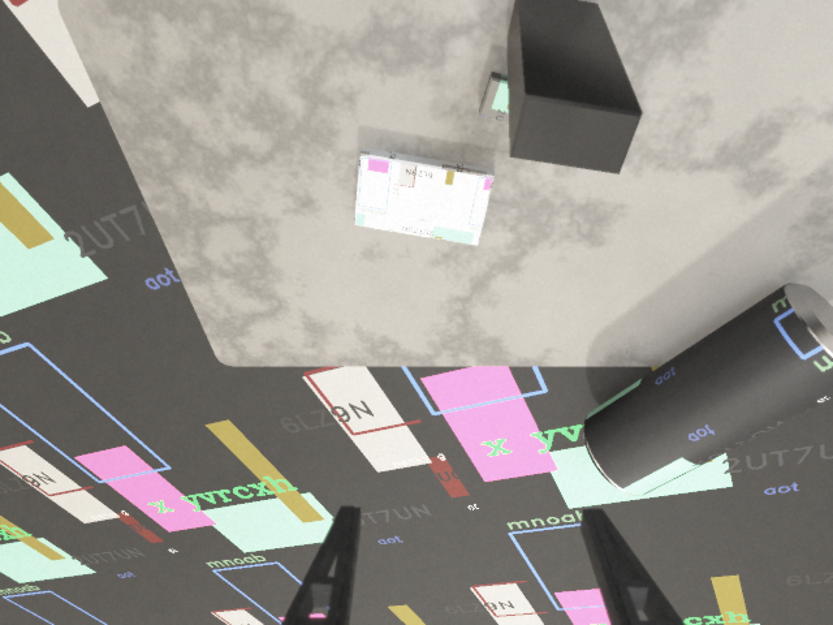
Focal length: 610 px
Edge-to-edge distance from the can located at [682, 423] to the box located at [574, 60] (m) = 0.14 m
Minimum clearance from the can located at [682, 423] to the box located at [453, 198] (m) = 0.12 m
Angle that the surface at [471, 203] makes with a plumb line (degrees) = 90 degrees
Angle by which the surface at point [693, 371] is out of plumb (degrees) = 9 degrees
